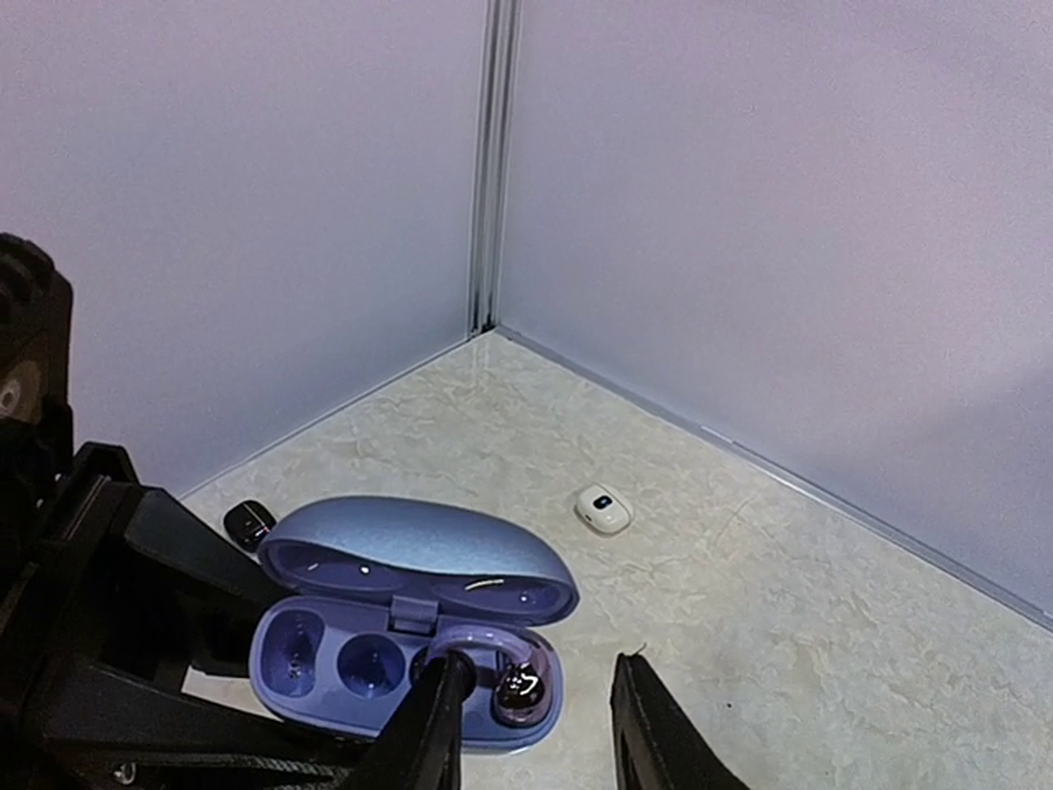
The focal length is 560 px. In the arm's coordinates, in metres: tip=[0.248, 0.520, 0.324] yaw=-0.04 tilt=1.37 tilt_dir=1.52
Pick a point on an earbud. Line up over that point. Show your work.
Earbud: at (520, 703)
Spot straight below the gripper: (533, 696)
Gap right in the picture ≈ -0.002 m
Gap up in the picture ≈ -0.001 m
Picture right, in the arm's axes = (cos(yaw), sin(yaw)) = (cos(-0.04), sin(-0.04)) = (0.999, -0.040)
Picture up, in the arm's axes = (-sin(yaw), cos(yaw)) = (0.040, 0.999)
Move = gap right × picture right + gap up × picture up = -0.002 × (0.999, -0.040) + (-0.001) × (0.040, 0.999) = (-0.002, -0.001) m
Goal = tip + move = (0.248, 0.520) + (-0.002, -0.001) = (0.246, 0.519) m
Distance to move = √((-0.002)² + (-0.001)²) = 0.002 m
Lined up to begin with (within 0.02 m)? 0.002 < 0.02, so yes
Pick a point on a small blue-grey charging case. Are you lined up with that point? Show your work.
Small blue-grey charging case: at (385, 571)
Spot straight below the gripper: (533, 696)
Gap right in the picture ≈ -0.029 m
Gap up in the picture ≈ 0.017 m
Picture right, in the arm's axes = (cos(yaw), sin(yaw)) = (cos(-0.04), sin(-0.04)) = (0.999, -0.040)
Picture up, in the arm's axes = (-sin(yaw), cos(yaw)) = (0.040, 0.999)
Move = gap right × picture right + gap up × picture up = -0.029 × (0.999, -0.040) + 0.017 × (0.040, 0.999) = (-0.028, 0.018) m
Goal = tip + move = (0.248, 0.520) + (-0.028, 0.018) = (0.220, 0.538) m
Distance to move = √((-0.028)² + 0.018²) = 0.033 m
Lined up (within 0.02 m)? 0.033 ≥ 0.02, so no
